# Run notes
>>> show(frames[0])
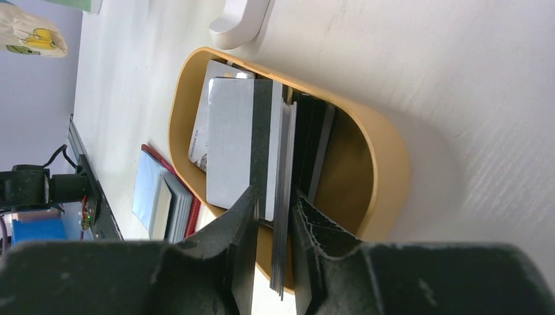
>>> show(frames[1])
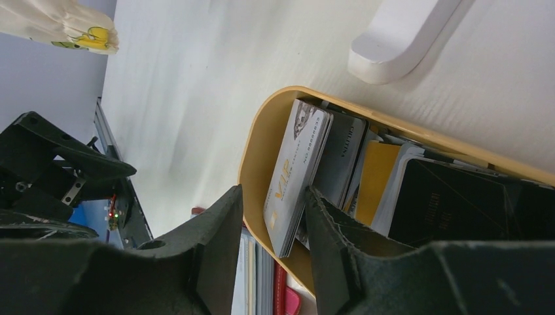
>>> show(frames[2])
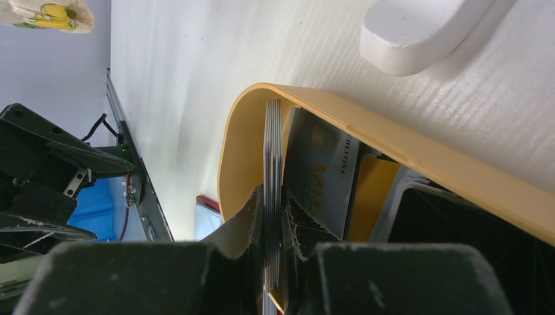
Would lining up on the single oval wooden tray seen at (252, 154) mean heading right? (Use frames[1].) no
